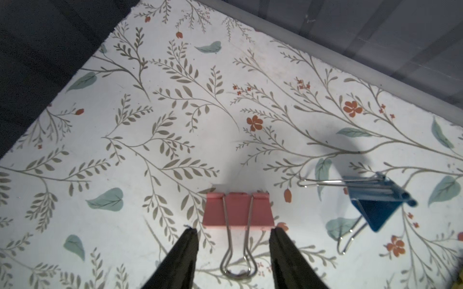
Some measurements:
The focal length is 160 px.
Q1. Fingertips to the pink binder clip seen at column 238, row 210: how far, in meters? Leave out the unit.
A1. 0.026

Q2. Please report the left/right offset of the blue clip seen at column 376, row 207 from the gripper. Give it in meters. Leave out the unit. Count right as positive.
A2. 0.082

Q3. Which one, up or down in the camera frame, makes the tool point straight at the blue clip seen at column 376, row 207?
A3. up

